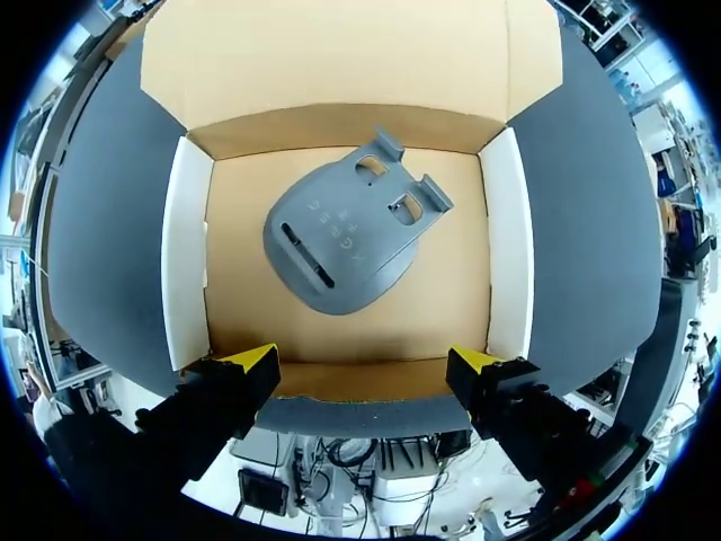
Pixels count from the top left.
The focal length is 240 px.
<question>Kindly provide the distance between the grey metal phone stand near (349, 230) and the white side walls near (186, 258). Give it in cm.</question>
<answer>Straight line: 10.7 centimetres.</answer>
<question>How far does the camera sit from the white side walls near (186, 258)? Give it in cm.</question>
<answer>Depth: 12.2 centimetres.</answer>
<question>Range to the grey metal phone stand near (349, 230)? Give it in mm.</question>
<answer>Estimated at 116 millimetres.</answer>
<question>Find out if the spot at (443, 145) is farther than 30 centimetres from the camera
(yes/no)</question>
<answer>No.</answer>
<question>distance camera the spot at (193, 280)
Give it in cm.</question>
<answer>The depth is 12.8 centimetres.</answer>
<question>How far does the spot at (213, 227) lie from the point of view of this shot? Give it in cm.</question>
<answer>I'd say 13.3 centimetres.</answer>
